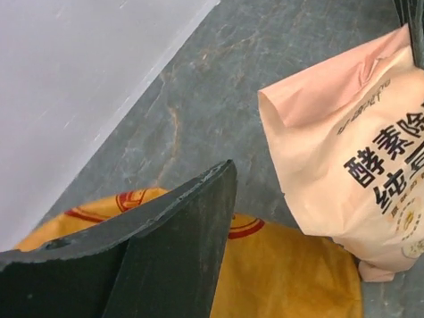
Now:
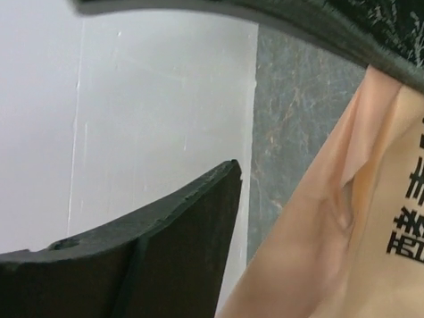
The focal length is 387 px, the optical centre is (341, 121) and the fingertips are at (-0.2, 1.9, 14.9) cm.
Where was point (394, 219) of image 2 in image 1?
[358, 150]
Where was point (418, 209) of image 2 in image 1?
[376, 151]
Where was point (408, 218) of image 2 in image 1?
[367, 154]
